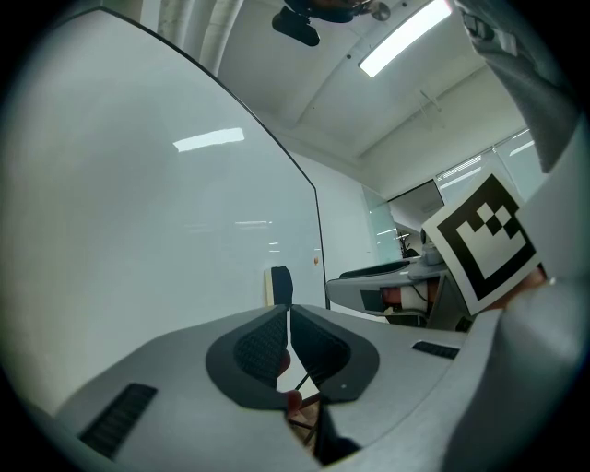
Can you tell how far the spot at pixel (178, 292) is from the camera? 147 millimetres
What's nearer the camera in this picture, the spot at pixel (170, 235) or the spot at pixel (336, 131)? the spot at pixel (170, 235)
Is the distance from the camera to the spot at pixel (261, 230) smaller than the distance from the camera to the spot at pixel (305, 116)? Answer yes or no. yes
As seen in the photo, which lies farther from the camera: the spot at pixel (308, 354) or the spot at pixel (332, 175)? the spot at pixel (332, 175)
